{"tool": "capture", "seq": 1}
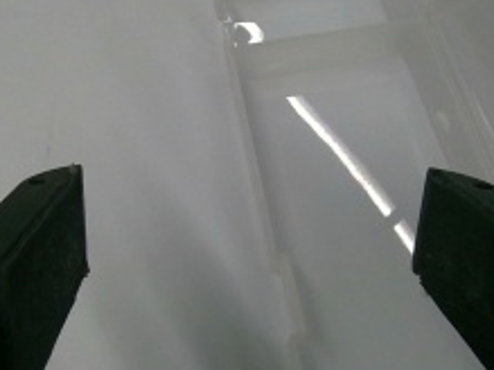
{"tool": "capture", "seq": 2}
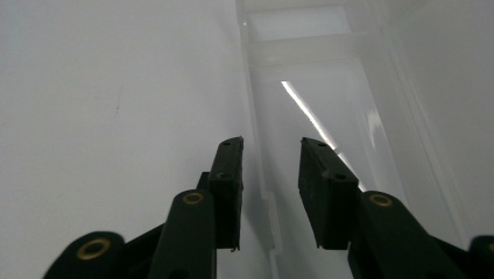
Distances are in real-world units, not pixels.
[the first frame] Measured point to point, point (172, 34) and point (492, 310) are 157 millimeters apart.
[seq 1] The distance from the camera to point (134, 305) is 156 millimeters.
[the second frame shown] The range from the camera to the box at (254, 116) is 136 millimeters.
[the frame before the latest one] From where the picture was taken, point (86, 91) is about 186 millimeters away.
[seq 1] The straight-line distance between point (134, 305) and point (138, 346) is 12 millimeters.
